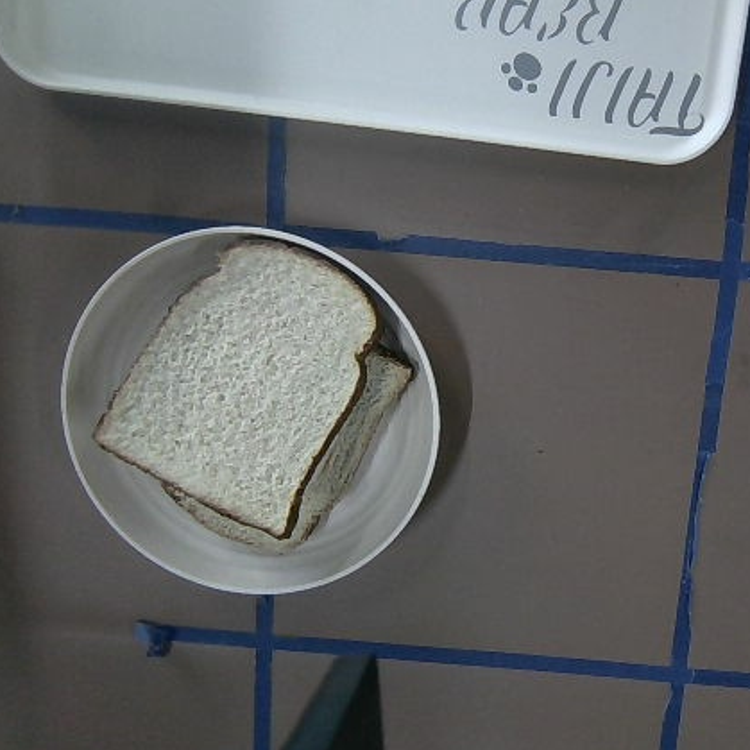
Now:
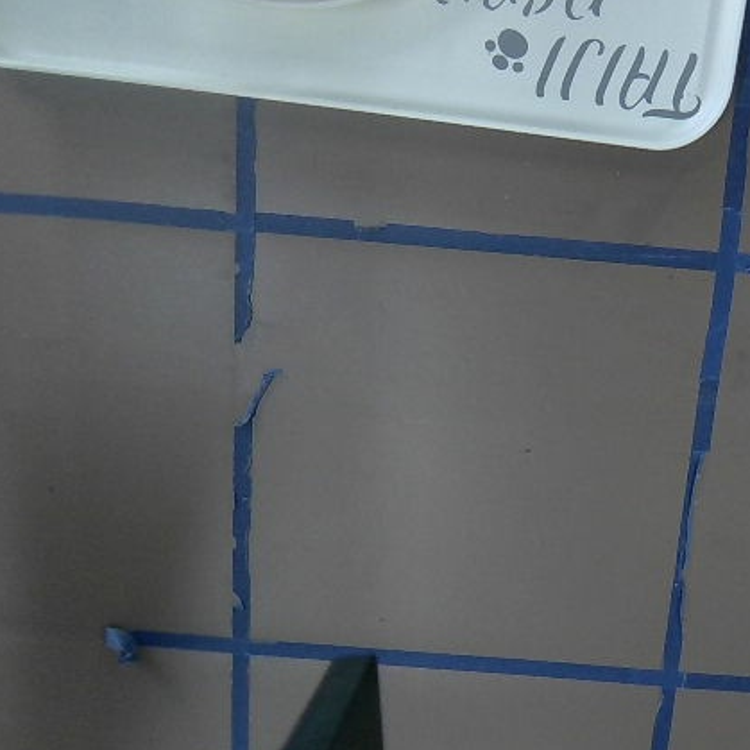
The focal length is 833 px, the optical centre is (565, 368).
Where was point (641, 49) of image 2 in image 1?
[648, 70]
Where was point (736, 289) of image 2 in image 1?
[739, 296]
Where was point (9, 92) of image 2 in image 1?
[56, 113]
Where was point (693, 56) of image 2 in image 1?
[697, 77]
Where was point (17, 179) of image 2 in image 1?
[61, 194]
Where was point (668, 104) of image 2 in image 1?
[673, 122]
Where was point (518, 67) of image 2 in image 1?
[532, 88]
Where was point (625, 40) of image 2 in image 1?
[633, 62]
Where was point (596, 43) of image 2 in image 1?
[606, 66]
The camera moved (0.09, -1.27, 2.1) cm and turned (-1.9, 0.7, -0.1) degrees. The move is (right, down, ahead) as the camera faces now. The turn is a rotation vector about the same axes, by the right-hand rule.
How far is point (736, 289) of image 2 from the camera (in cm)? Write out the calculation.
Match in image 1: (739, 296)
Lens distortion: small
Corrected for the turn = (739, 296) rotated by (1.9, -0.7, 0.1) degrees = (729, 269)
Disparity in y = 269 − 289 = -20 px
Pixels from centre = 269 − 368 = -99 px
Depth = (focal length × move down − pixels from centre × move ahead) ÷ disparity = (833 × (-1.27) − (-99) × 2.1) ÷ (-20) = (-1057.91 − (-207.9)) ÷ (-20) = -850.01 ÷ (-20) = 42.5 cm
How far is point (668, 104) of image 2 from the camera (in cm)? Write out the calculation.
Match in image 1: (673, 122)
Lens distortion: small
Corrected for the turn = (673, 122) rotated by (1.9, -0.7, 0.1) degrees = (664, 92)
Disparity in y = 92 − 104 = -12 px
Pixels from centre = 92 − 368 = -276 px
Depth = (focal length × move down − pixels from centre × move ahead) ÷ disparity = (833 × (-1.27) − (-276) × 2.1) ÷ (-12) = (-1057.91 − (-579.6)) ÷ (-12) = -478.31 ÷ (-12) = 39.9 cm
